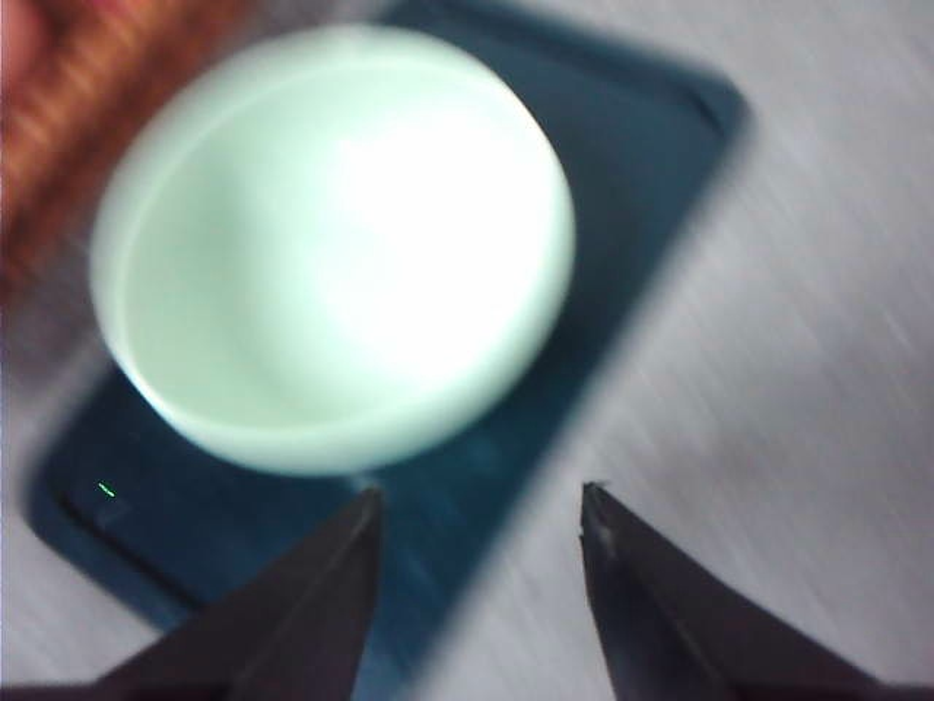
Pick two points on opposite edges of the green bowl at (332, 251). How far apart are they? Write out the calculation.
True span ≈ 13.2 cm
Edges: (143, 394), (525, 108)
Span in pixels = √((525 − 143)² + (394 − 108)²) = 477 px
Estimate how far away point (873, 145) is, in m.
0.232
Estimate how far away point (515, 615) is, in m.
0.206
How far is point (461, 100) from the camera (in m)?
0.200
